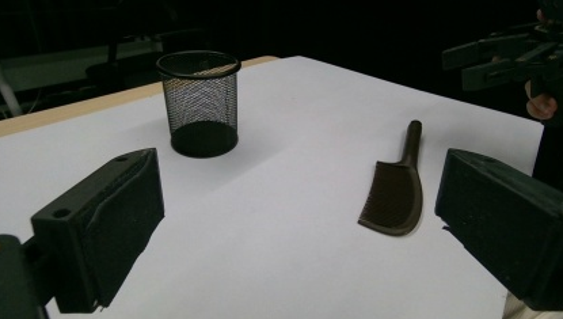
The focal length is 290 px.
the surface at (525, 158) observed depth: 15.6 inches
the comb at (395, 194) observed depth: 11.9 inches
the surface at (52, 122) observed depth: 16.3 inches
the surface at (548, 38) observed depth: 11.9 inches
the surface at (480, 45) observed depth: 13.7 inches
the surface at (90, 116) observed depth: 16.0 inches
